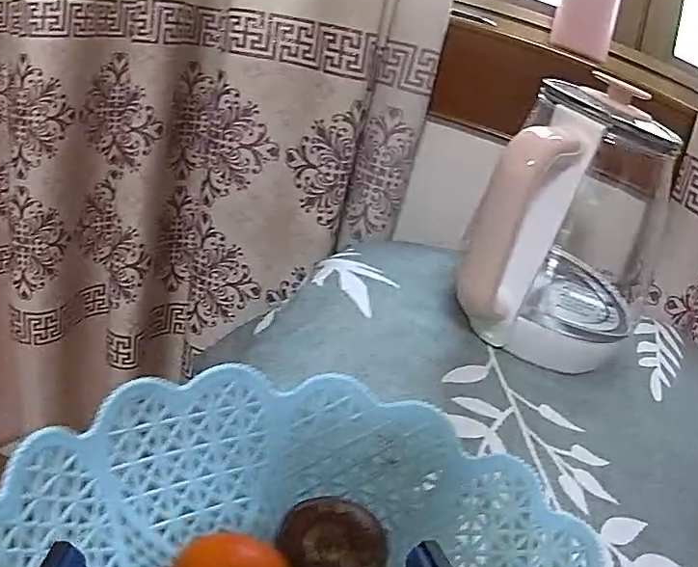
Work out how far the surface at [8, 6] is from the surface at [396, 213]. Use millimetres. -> 598
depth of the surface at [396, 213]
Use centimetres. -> 66.0
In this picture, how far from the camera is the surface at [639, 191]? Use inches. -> 15.3
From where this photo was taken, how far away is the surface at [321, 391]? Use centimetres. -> 23.0
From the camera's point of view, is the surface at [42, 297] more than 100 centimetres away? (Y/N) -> N.
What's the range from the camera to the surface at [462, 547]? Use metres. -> 0.214
